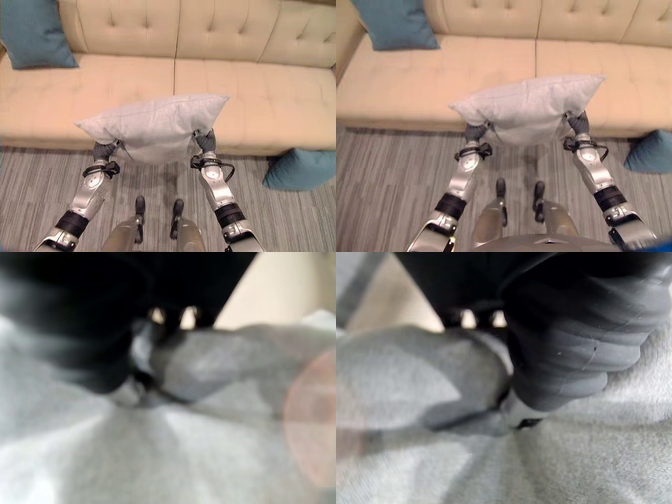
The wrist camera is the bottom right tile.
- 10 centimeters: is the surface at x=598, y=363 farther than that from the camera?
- Nope.
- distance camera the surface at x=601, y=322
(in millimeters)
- Approx. 53 millimeters.
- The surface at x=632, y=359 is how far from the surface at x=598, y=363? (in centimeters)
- Approx. 1.5 centimeters.
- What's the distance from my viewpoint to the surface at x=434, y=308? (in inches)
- Approx. 3.7 inches.
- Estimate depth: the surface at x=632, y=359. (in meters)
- Approx. 0.064 meters.
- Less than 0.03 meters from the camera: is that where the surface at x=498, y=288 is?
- Nope.
